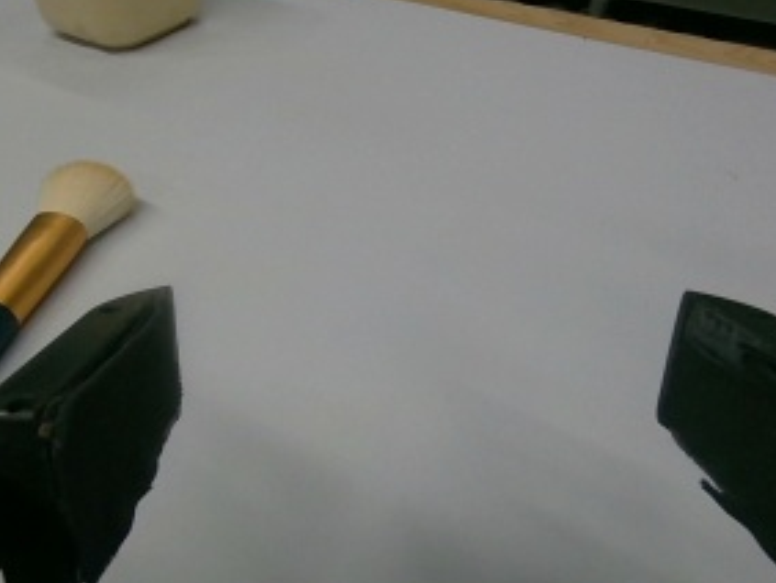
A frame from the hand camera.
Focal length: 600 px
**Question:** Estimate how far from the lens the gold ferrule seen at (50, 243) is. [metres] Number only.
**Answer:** 0.219

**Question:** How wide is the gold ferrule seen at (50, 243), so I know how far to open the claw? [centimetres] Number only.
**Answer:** 2.0

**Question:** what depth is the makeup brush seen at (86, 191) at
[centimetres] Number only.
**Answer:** 23.4

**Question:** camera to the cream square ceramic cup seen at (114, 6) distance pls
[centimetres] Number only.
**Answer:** 35.3

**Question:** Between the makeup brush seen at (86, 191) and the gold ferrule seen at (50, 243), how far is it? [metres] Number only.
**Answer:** 0.027

